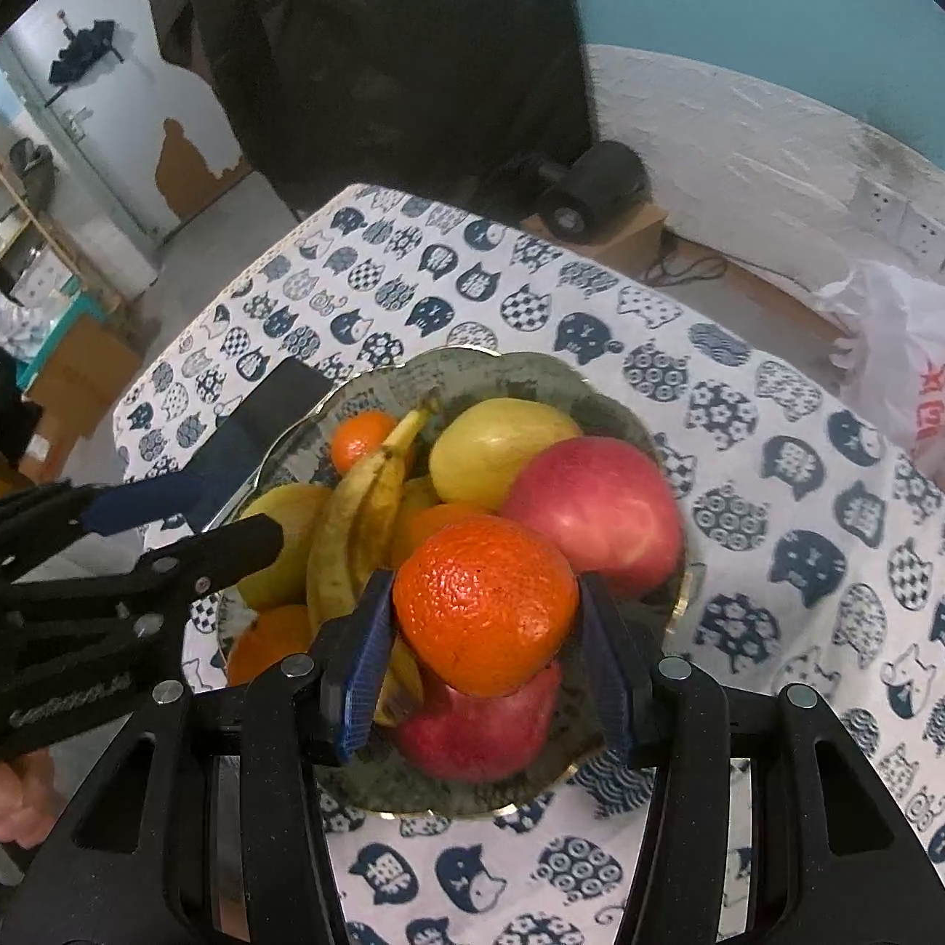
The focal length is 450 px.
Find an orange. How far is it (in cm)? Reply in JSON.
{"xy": [485, 598], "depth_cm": 9.5}
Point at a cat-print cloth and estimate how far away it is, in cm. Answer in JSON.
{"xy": [848, 578], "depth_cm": 16.2}
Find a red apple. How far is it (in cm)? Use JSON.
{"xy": [460, 736], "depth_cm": 13.8}
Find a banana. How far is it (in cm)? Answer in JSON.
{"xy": [351, 543], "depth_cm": 18.1}
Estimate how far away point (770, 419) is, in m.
0.214
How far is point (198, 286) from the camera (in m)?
1.282
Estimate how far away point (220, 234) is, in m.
1.454
